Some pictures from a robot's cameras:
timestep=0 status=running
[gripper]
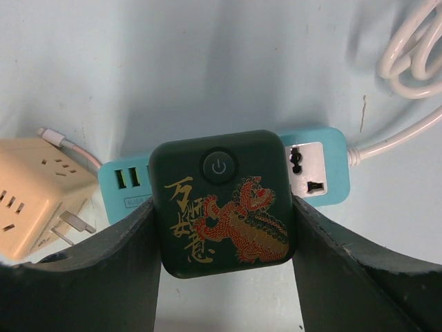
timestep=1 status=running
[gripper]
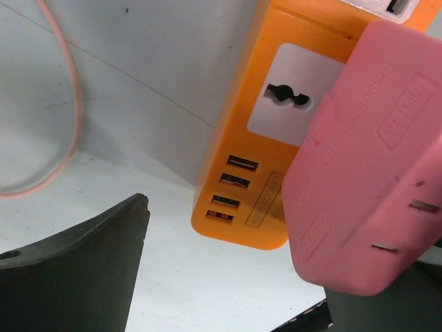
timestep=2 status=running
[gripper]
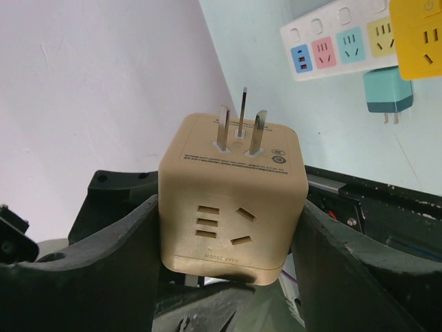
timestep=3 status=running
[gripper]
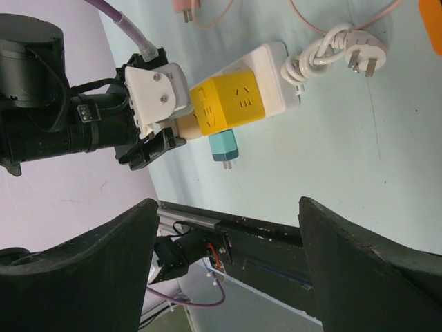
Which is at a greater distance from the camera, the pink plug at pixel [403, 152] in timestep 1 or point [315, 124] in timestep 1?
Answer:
Point [315, 124] in timestep 1
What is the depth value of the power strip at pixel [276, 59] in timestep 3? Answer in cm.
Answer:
About 32 centimeters
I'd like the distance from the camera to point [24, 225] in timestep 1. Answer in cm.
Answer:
About 19 centimeters
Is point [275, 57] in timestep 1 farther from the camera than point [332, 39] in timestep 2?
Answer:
No
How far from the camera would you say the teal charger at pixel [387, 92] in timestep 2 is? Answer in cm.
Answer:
About 30 centimeters
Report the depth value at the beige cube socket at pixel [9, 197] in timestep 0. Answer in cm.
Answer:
About 17 centimeters
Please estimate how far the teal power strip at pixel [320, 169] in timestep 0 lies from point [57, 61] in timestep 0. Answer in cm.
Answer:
About 20 centimeters
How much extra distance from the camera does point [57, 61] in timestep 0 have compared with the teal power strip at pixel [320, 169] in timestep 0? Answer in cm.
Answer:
About 4 centimeters
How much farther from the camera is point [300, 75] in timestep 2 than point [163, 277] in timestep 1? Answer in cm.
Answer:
19 centimeters
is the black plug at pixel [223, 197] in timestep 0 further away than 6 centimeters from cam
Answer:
Yes
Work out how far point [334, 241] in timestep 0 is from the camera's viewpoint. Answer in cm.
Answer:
About 8 centimeters
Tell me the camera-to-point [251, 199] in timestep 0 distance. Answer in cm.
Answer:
About 12 centimeters
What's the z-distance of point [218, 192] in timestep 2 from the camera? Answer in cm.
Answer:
About 11 centimeters
